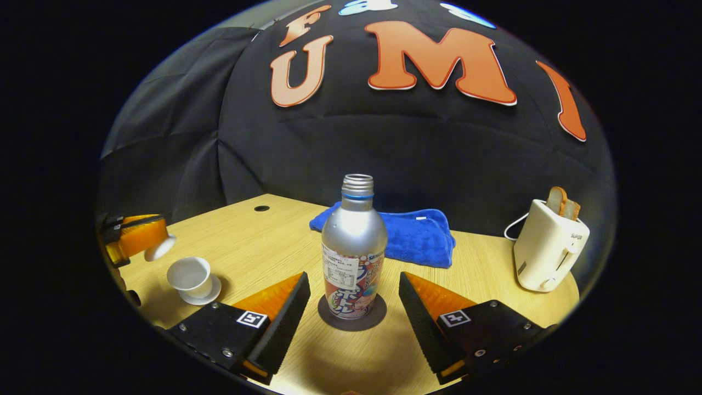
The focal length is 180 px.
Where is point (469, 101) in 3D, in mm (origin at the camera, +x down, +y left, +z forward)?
(-236, -242, 243)

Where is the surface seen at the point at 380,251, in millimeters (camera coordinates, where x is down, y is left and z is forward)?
(44, -22, 132)

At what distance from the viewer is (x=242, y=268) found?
24.3 centimetres

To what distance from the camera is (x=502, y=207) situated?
31.7cm

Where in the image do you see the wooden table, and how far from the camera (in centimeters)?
[258, 247], 31.5 centimeters

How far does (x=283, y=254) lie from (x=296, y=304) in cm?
22.2

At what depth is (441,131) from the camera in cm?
31.0

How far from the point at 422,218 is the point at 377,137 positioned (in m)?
0.250

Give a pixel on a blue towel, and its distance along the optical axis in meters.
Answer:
(405, 235), 0.359 meters

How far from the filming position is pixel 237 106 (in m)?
0.533

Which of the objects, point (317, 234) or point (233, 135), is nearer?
point (317, 234)

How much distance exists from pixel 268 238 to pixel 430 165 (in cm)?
40.3

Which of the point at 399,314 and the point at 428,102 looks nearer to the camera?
the point at 399,314

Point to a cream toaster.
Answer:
(548, 250)

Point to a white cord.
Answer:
[505, 232]

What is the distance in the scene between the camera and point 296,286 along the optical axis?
11.5 centimetres

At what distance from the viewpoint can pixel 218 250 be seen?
27.8 cm

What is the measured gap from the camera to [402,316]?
0.574 feet

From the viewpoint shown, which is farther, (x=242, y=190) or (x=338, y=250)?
(x=242, y=190)

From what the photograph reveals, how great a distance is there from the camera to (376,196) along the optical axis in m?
0.461

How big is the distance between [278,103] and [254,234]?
46.5cm
